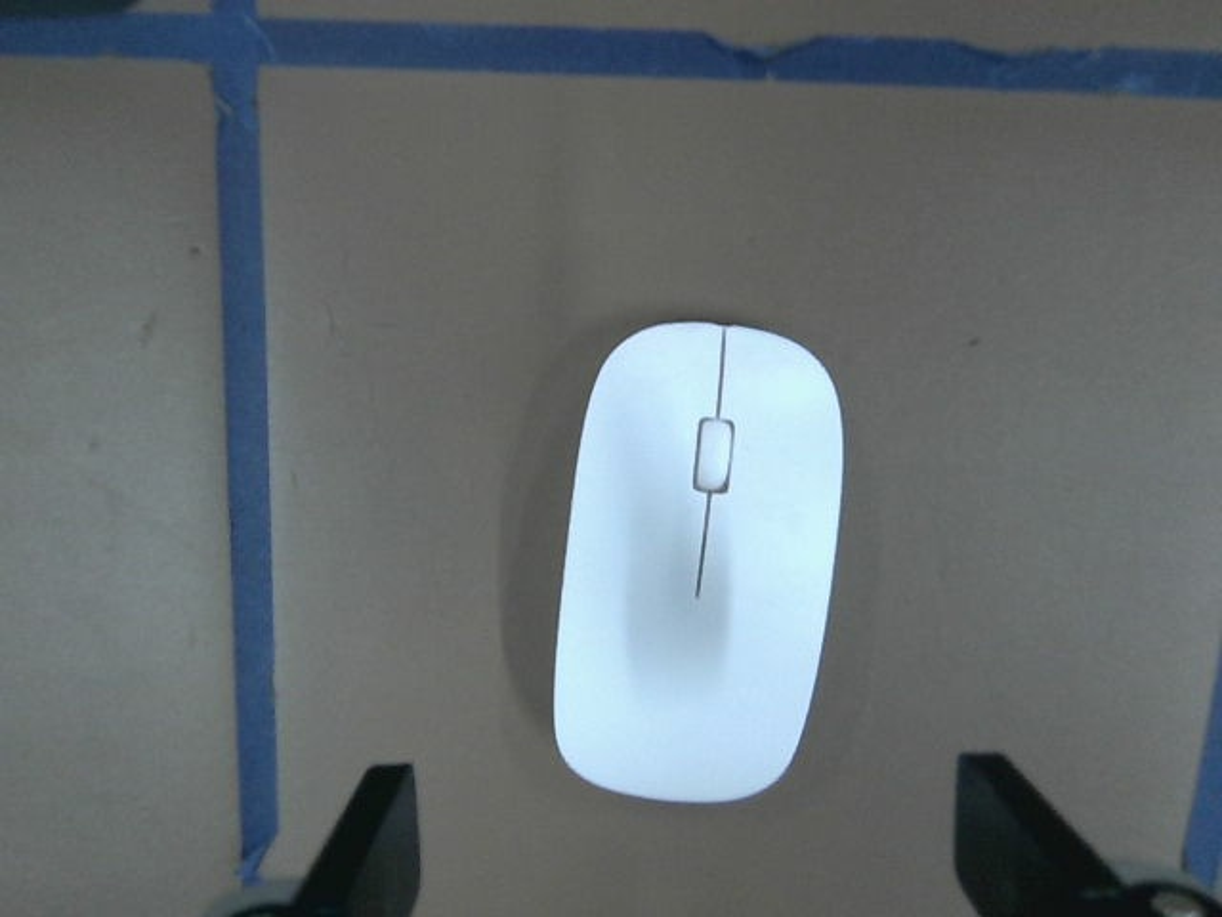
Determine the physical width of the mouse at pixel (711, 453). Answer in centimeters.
~5.8 centimeters

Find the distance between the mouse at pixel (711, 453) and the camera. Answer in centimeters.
~18.9 centimeters

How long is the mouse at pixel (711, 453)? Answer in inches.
~4.3 inches

